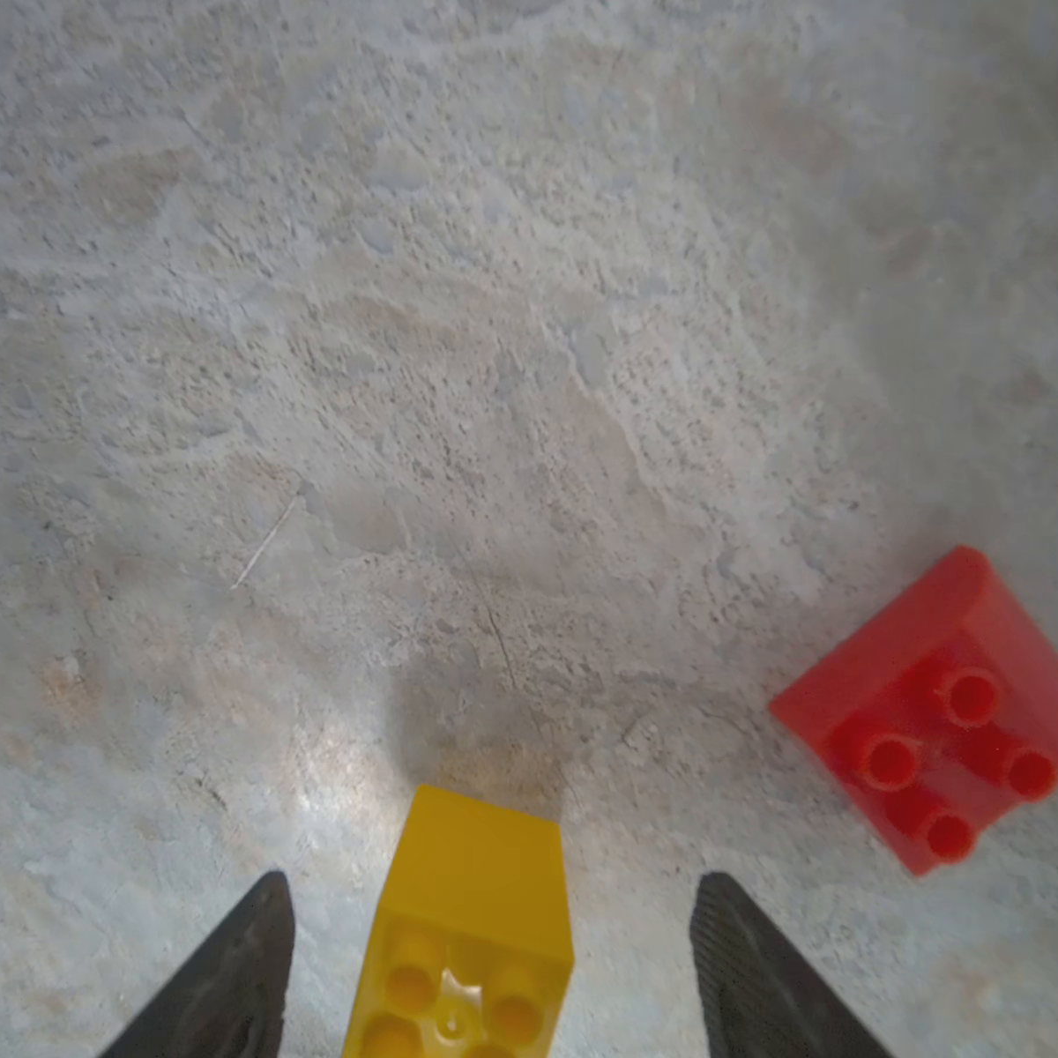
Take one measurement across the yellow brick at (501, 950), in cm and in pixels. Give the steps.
True size ≈ 3.2 cm
Edges: (374, 919), (571, 967)
Size in the image = √((571 − 374)² + (967 − 919)²) = 203 px
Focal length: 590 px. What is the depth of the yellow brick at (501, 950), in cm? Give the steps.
Distance from the camera = focal length × true size / size in the image = 590 × 3.2 / 203 = 9.3 cm
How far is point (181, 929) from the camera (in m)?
0.135
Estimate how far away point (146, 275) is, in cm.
11.7
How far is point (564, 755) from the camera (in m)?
0.126
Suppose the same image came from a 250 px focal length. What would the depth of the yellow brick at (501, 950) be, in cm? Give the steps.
Distance from the camera = focal length × true size / size in the image = 250 × 3.2 / 203 = 3.9 cm
